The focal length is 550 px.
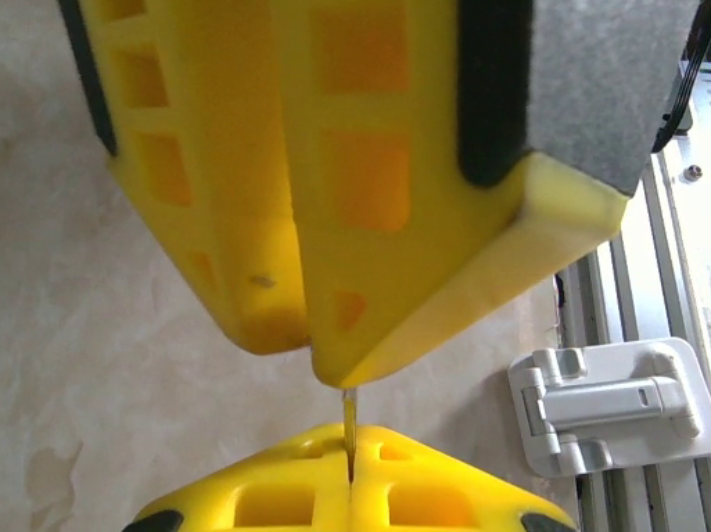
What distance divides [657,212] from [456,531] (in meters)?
0.36

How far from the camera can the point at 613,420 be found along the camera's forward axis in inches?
11.21

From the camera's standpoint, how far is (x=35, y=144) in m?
0.35

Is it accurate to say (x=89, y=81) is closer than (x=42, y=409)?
Yes

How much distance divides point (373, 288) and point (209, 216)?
0.03 meters

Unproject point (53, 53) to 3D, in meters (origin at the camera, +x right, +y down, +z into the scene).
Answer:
(-0.218, -0.154, 0.384)

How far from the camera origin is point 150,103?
7.3 centimetres

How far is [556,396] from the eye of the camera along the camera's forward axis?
0.928 ft

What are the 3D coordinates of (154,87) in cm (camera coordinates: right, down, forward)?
(-2.7, -2.4, 7.3)

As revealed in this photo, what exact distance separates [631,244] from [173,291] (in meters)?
0.29

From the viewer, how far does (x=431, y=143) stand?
0.153ft

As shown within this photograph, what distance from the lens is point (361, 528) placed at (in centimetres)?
6.2

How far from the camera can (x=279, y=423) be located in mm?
298

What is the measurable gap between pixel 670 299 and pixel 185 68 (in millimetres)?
351

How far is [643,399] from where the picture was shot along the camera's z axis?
0.935ft

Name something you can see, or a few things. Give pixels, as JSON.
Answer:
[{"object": "key", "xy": [349, 416]}]

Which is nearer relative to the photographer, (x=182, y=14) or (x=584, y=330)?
(x=182, y=14)
